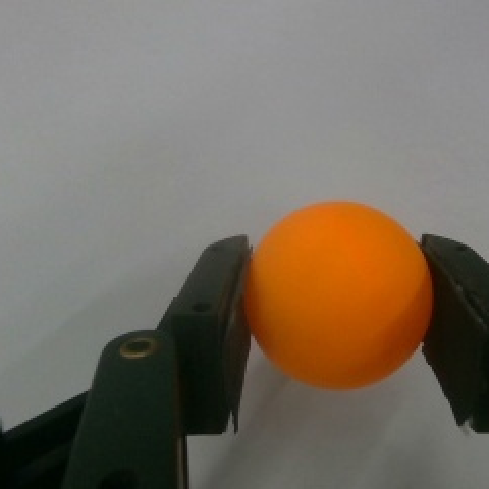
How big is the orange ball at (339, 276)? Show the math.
True size: about 3.3 cm
Edges: (339, 202), (339, 388)
Apparent size = 388 - 202 = 186 px
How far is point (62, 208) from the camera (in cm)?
15.4
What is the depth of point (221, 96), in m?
0.195
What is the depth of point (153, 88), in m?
0.193
